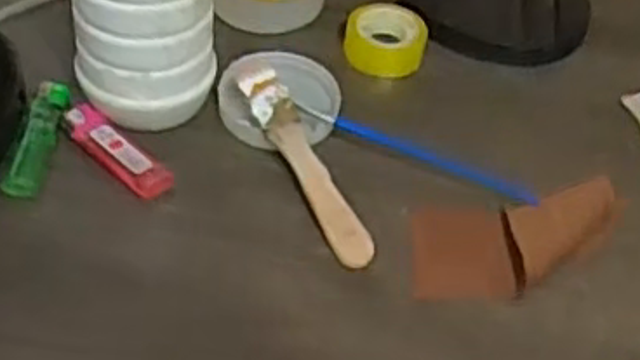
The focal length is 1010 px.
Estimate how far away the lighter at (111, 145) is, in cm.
56.0
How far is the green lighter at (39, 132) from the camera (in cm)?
55.6
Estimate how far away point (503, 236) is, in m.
0.532
